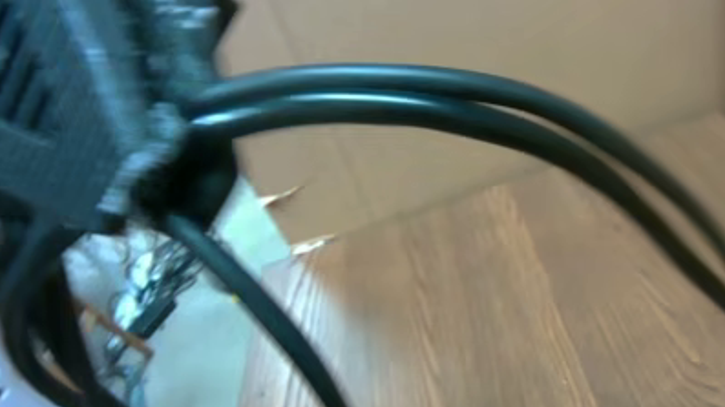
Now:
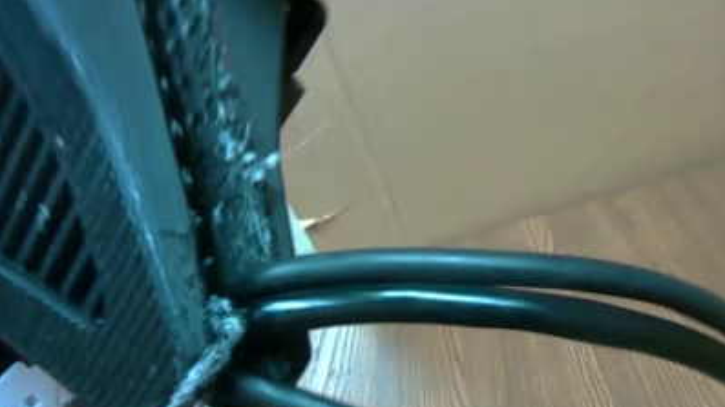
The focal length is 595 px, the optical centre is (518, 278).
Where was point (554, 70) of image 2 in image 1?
[509, 35]
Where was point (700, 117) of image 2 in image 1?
[657, 80]
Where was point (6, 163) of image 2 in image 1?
moved
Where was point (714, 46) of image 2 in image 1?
[668, 7]
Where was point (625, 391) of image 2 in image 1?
[590, 349]
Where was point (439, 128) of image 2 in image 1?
hidden
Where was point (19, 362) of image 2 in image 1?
out of view
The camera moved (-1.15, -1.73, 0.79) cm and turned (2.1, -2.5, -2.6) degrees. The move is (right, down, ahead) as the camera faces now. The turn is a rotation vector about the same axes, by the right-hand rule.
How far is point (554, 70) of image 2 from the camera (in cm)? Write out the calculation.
Match in image 1: (509, 35)
Lens distortion: small
Without the rotation = (509, 35) rotated by (-2.1, 2.5, 2.6) degrees = (545, 60)
Shift in y = 60 − 70 = -10 px
Pixels from centre = 60 − 278 = -218 px
Depth = (focal length × move down − pixels from centre × move ahead) ÷ shift = (595 × (-1.73) − (-218) × 0.79) ÷ (-10) = (-1029.35 − (-172.22)) ÷ (-10) = -857.13 ÷ (-10) = 85.7 cm
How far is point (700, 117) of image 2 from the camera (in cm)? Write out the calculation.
Match in image 1: (657, 80)
Lens distortion: small
Without the rotation = (657, 80) rotated by (-2.1, 2.5, 2.6) degrees = (691, 109)
Shift in x = 691 − 700 = -9 px, too small to triangulate
Depth by eye ≈ 94.3 cm
